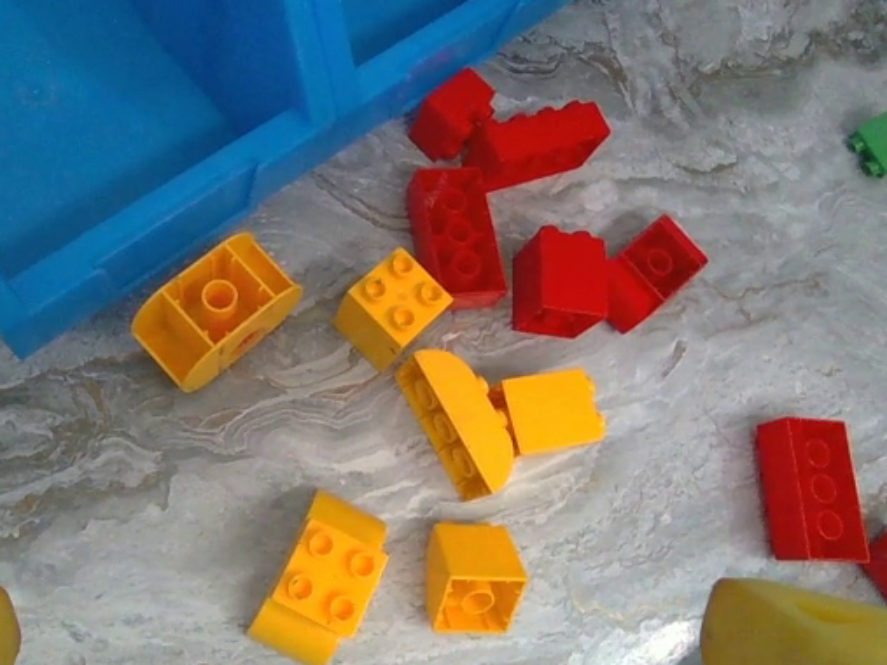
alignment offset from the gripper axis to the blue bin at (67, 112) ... 13.2 cm left, 4.1 cm up
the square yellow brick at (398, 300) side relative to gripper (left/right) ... Right
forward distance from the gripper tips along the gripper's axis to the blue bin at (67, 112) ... 26.1 cm
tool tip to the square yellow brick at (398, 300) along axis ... 19.2 cm
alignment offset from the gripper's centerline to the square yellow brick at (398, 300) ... 1.7 cm right, 2.5 cm down
